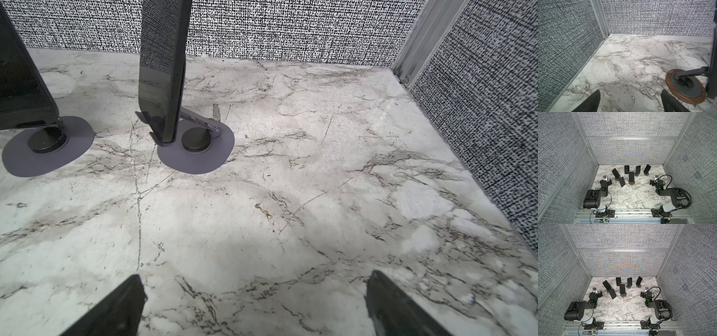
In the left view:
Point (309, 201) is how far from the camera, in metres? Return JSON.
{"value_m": 0.209}
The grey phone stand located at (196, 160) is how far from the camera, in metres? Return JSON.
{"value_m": 0.220}
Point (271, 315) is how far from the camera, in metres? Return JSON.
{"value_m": 0.147}
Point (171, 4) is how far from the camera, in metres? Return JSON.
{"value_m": 0.122}
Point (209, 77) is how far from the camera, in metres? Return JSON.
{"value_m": 0.321}
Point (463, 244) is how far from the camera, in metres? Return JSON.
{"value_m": 0.202}
